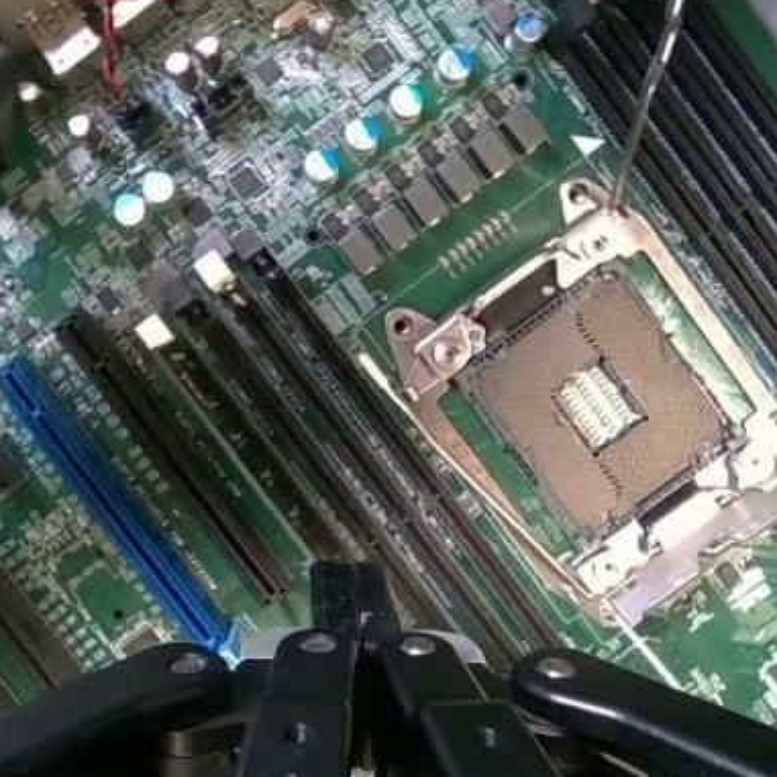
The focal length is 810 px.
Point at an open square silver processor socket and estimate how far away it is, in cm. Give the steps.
Pixel: (612, 408)
Endpoints: (479, 494), (718, 316)
Span in pixels = √((718 - 479)² + (494 - 316)²) = 298 px
Real span ≈ 7.7 cm
Depth = focal length × real span / span in pixels = 810 × 7.7 / 298 = 20.9 cm
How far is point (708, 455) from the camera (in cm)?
20.6
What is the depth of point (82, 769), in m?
0.088
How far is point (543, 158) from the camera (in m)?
0.206
